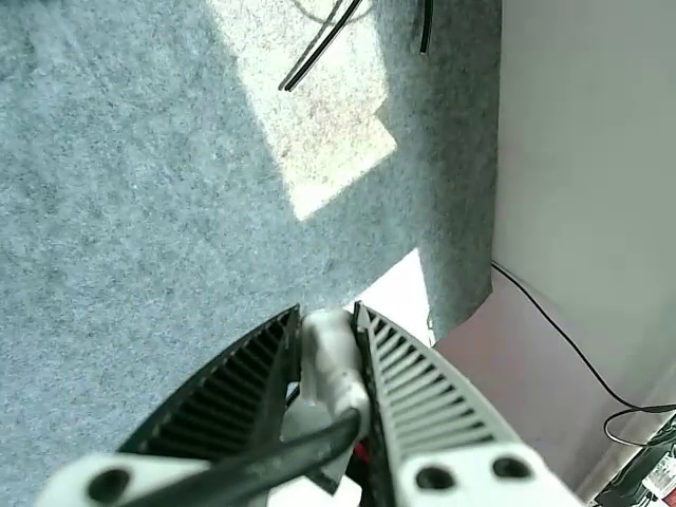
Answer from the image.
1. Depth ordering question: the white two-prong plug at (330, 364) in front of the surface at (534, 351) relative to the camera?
yes
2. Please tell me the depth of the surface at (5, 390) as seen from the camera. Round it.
around 0.28m
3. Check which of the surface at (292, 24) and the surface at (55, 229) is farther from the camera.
the surface at (292, 24)
